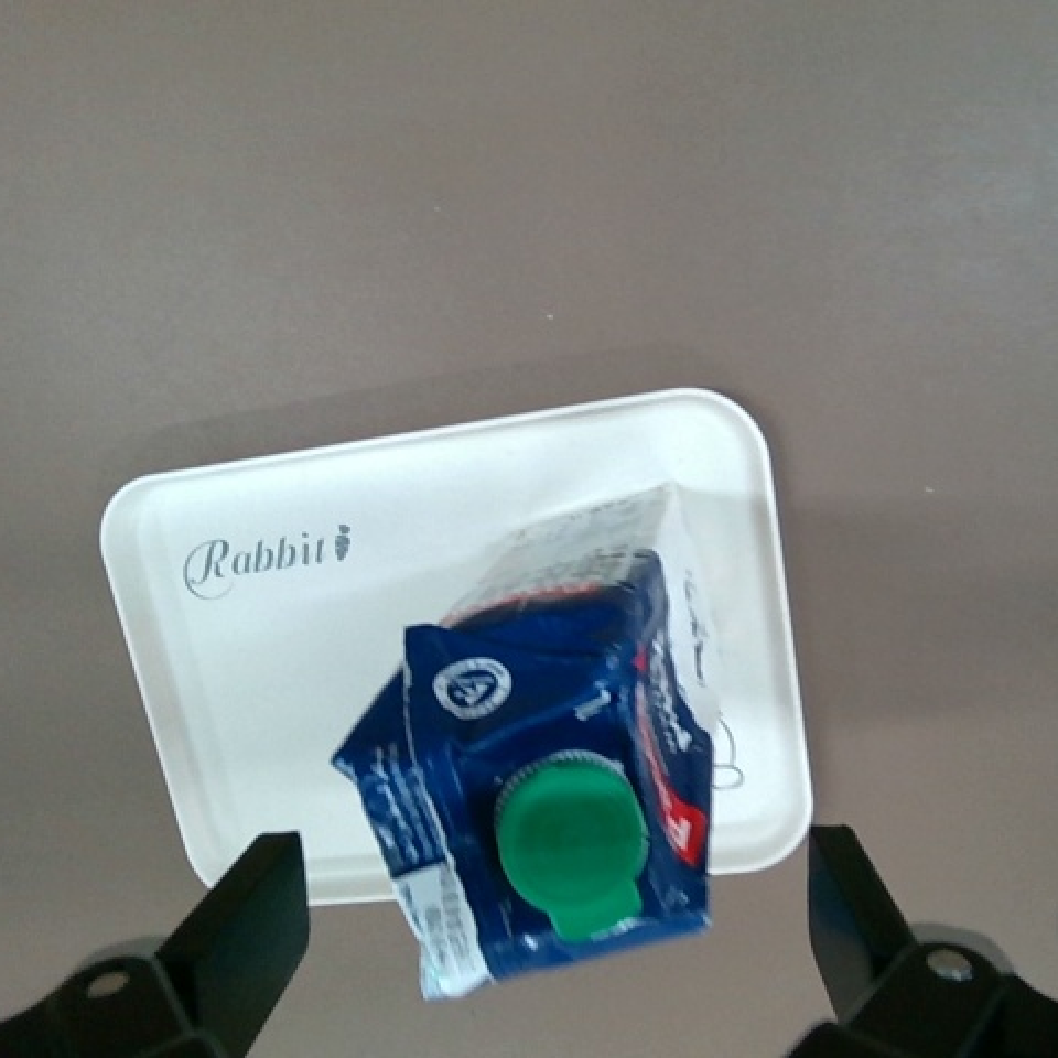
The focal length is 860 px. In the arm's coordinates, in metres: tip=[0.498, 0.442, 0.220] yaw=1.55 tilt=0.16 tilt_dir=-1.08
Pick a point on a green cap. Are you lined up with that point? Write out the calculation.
Green cap: at (567, 847)
Where the gripper would land: (569, 809)
Error right in the picture ≈ -0.001 m
Error up in the picture ≈ -0.008 m
Picture right, in the arm's axes = (cos(yaw), sin(yaw)) = (cos(1.55), sin(1.55)) = (0.021, 1.000)
Picture up, in the arm's axes = (-sin(yaw), cos(yaw)) = (-1.000, 0.021)
Move = error right × picture right + error up × picture up = -0.001 × (0.021, 1.000) + (-0.008) × (-1.000, 0.021) = (0.008, -0.001) m
Goal = tip + move = (0.498, 0.442) + (0.008, -0.001) = (0.506, 0.441) m
Distance to move = √(0.008² + (-0.001)²) = 0.008 m
Lined up (within 0.02 m)? 0.008 < 0.02, so yes
